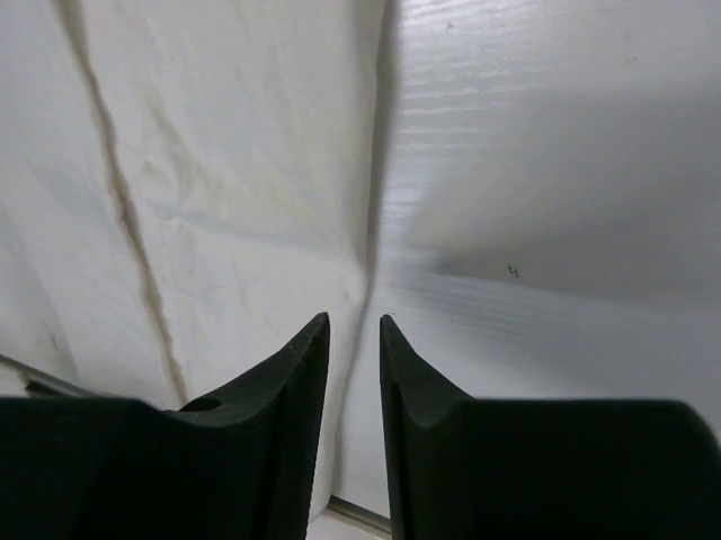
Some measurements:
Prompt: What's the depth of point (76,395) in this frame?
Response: Roughly 43.7 cm

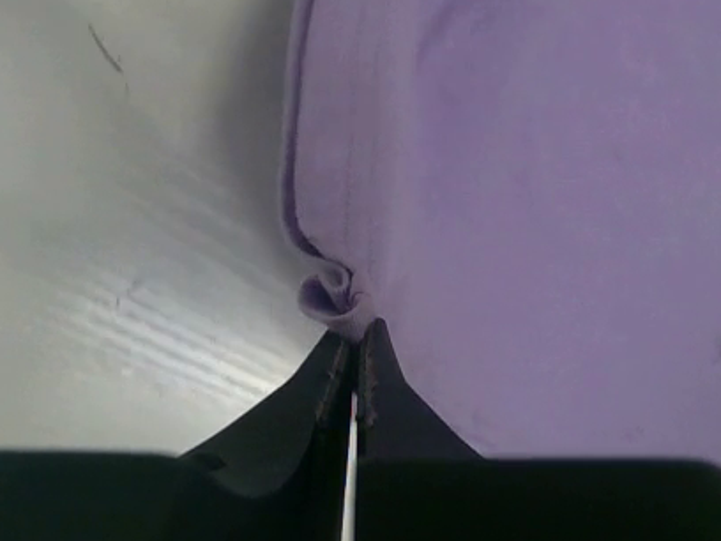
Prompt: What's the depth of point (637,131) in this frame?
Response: Roughly 27.6 cm

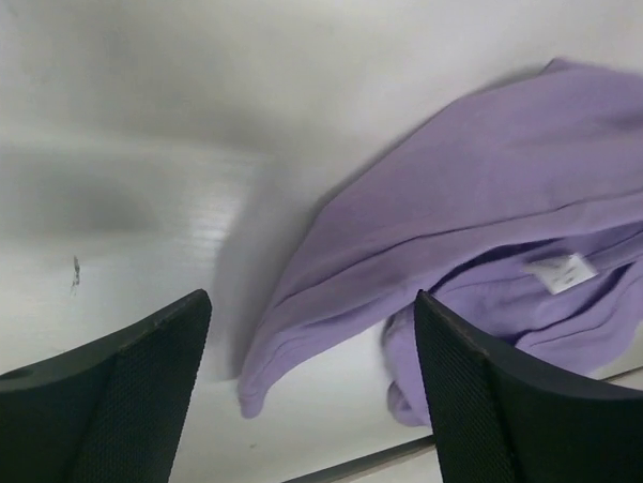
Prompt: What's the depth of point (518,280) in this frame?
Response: Roughly 28.9 cm

